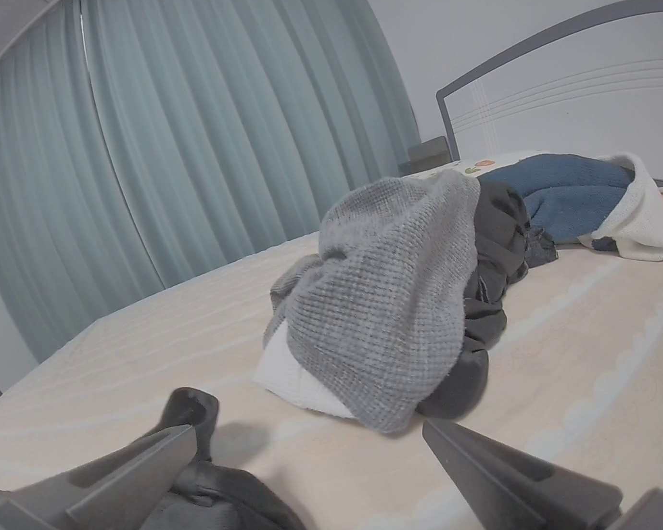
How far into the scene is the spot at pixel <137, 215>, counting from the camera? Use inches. 47.0 inches
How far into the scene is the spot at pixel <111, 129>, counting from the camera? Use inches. 42.1 inches
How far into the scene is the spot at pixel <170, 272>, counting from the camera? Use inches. 50.4 inches
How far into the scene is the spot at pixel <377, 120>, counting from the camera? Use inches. 54.6 inches
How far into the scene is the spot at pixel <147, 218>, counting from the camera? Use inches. 47.7 inches
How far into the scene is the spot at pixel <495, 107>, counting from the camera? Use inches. 31.9 inches
